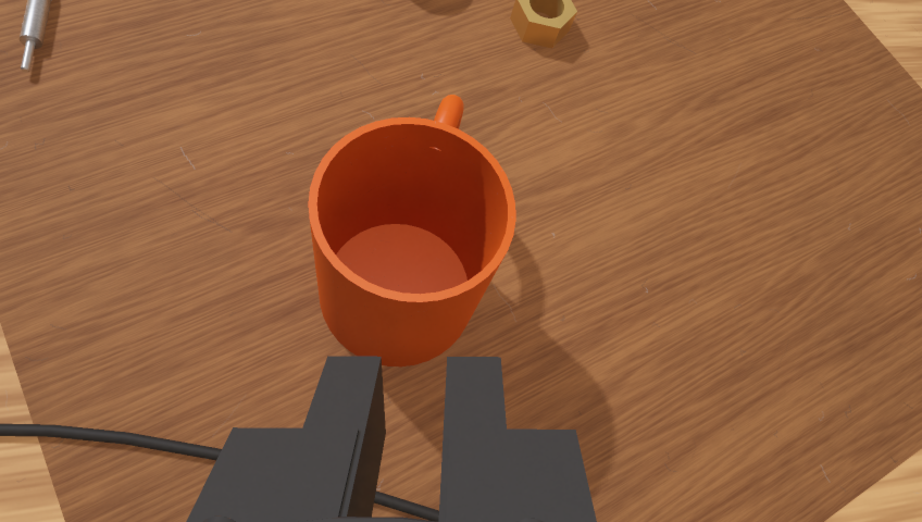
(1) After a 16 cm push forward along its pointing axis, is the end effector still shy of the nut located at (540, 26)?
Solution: Yes.
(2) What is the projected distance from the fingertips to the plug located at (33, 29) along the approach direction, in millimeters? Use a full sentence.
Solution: Looking down the gripper's axis, the fingertips are behind the plug located at (33, 29) by 239 mm.
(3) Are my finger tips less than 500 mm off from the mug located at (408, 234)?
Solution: Yes.
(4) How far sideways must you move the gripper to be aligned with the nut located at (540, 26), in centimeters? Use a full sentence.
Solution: Centering the tool tip on the nut located at (540, 26) calls for a sideways translation of 5.2 cm to the right.
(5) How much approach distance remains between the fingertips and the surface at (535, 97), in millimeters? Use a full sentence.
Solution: The forward offset of the surface at (535, 97) from the gripper's fingertips along the gripper's pointing direction is 273 mm.
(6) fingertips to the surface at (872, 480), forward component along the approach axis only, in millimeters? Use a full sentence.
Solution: The axial distance from the jaws to the surface at (872, 480) is 136 mm.
